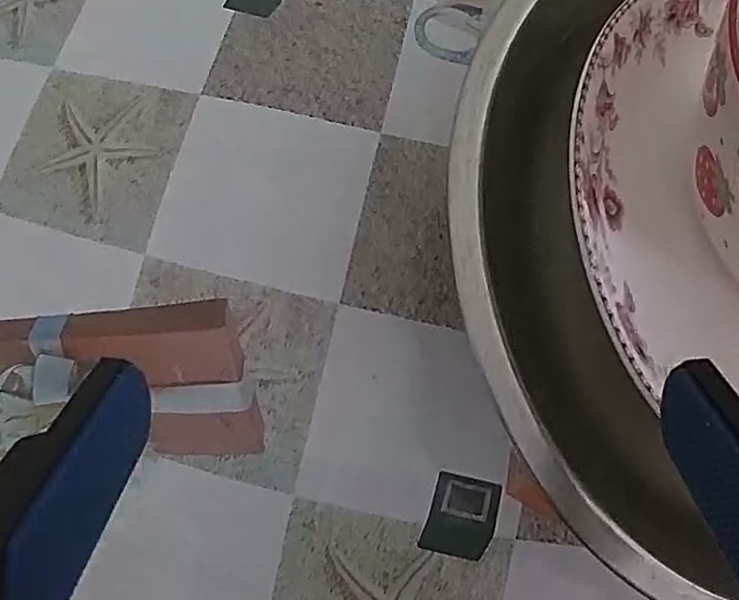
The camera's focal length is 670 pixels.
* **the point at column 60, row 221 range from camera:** 21.6 centimetres
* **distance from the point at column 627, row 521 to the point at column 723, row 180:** 8.4 centimetres
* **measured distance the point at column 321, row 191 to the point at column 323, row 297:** 3.6 centimetres
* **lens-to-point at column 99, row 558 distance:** 18.9 centimetres
